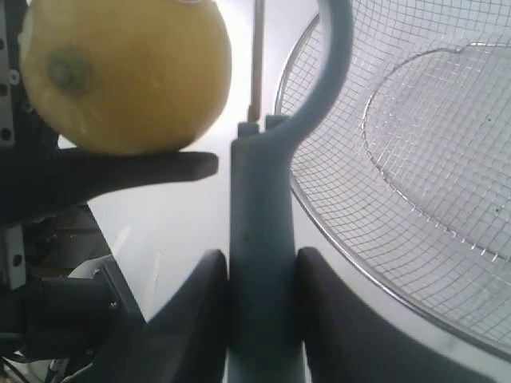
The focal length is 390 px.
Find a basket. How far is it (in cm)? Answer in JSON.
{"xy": [416, 159], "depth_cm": 29.1}
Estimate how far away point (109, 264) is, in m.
0.542
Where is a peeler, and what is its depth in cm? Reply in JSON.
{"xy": [260, 239], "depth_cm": 10.3}
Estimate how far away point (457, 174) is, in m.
0.269
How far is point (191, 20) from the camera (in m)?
0.102
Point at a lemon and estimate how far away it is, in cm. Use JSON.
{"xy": [128, 73], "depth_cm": 9.5}
